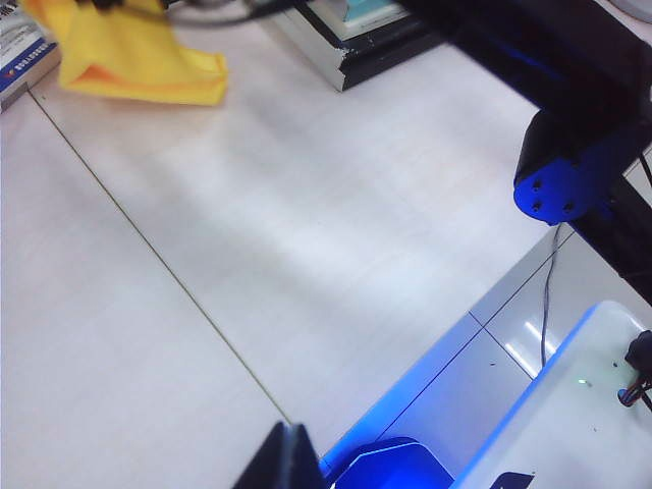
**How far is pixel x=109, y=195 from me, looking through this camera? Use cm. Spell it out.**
forty-nine centimetres

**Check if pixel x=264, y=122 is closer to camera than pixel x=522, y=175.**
no

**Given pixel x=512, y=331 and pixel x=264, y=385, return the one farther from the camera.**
pixel x=512, y=331

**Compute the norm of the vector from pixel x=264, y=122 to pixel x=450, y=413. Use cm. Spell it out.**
one hundred six centimetres

